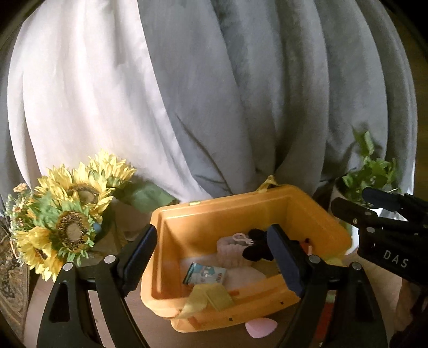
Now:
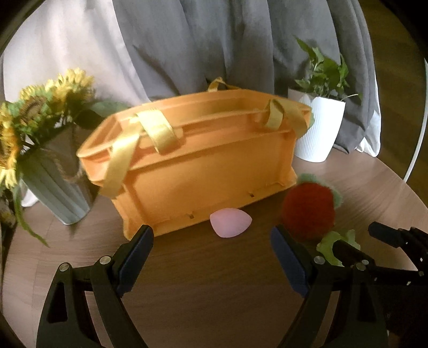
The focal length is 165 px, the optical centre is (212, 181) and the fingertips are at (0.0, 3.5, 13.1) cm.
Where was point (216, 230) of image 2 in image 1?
[250, 333]
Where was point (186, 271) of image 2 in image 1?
out of view
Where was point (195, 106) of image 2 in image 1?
[244, 209]
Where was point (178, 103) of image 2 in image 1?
[227, 206]
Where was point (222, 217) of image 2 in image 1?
[255, 326]
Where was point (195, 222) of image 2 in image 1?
[233, 323]
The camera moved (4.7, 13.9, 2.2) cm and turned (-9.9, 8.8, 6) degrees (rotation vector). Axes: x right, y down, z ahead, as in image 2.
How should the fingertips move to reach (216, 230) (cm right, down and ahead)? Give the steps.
In image 1: (250, 333)
Lens distortion: too large to triangulate
Estimated depth: about 19.3 cm
Right of the camera = (x - centre x) * depth / focal length = (216 - 212) * 19.3 / 165 = 0.5 cm
Down from the camera = (y - centre y) * depth / focal length = (230 - 181) * 19.3 / 165 = 5.7 cm
From the fingertips = (right, down, depth) - fingertips = (0.5, 5.7, 19.3) - (0.0, 3.5, 13.1) = (0.5, 2.2, 6.2) cm
If I closed now, would that point be between the fingertips? no
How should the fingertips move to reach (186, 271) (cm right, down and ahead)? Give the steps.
In image 1: out of view, so can't triangulate
Estimated depth: about 17.1 cm
Right of the camera: about -3.0 cm
Down from the camera: about 10.5 cm
From the fingertips = (right, down, depth) - fingertips = (-3.0, 10.5, 17.1) - (0.0, 3.5, 13.1) = (-3.0, 7.0, 4.0) cm
If I closed now, would that point be between the fingertips? no
